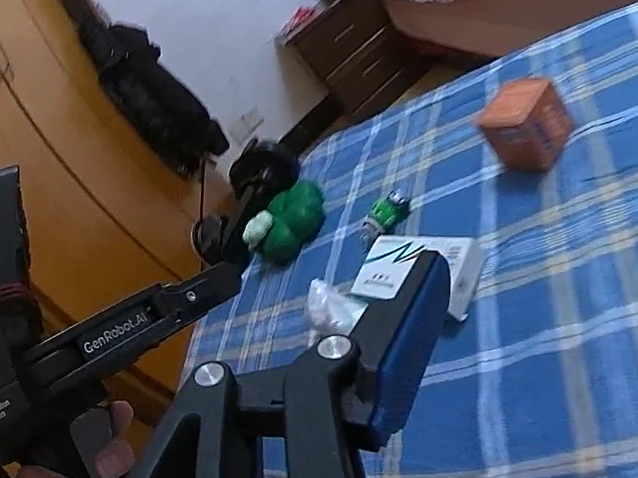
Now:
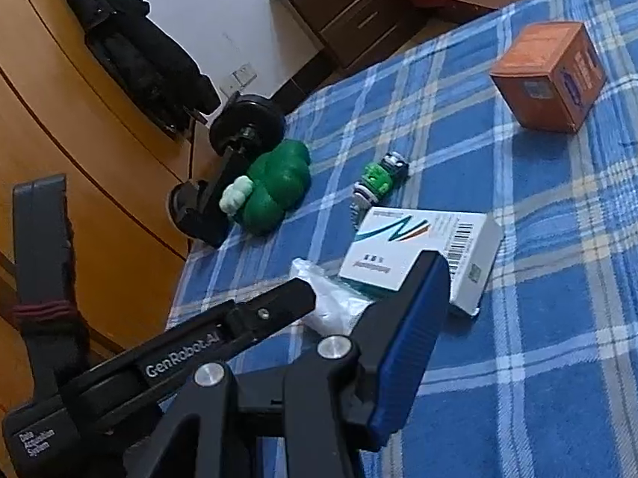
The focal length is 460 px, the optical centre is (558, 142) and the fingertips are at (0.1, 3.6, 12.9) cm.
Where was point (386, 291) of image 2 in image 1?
[387, 299]
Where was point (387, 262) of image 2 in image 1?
[391, 279]
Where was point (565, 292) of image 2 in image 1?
[534, 298]
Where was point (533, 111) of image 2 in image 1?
[512, 155]
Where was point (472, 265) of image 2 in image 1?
[461, 279]
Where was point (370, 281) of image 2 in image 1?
[377, 295]
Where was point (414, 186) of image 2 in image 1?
[415, 219]
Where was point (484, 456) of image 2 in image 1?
[467, 432]
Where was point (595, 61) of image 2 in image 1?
[564, 111]
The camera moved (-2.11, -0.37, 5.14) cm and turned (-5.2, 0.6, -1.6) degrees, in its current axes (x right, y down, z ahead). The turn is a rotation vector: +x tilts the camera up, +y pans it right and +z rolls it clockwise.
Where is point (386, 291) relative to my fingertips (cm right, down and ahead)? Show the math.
In image 1: (387, 299)
Lens distortion: too large to triangulate
Depth: about 21.5 cm
Right of the camera: about -8.8 cm
Down from the camera: about 7.6 cm
From the fingertips = (right, down, depth) - fingertips = (-8.8, 7.6, 21.5) - (0.1, 3.6, 12.9) = (-8.9, 4.0, 8.6) cm
Between the fingers? no
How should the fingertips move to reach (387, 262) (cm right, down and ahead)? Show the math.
In image 1: (391, 279)
Lens distortion: too large to triangulate
Depth: about 22.3 cm
Right of the camera: about -8.9 cm
Down from the camera: about 6.3 cm
From the fingertips = (right, down, depth) - fingertips = (-8.9, 6.3, 22.3) - (0.1, 3.6, 12.9) = (-9.0, 2.7, 9.4) cm
Between the fingers? no
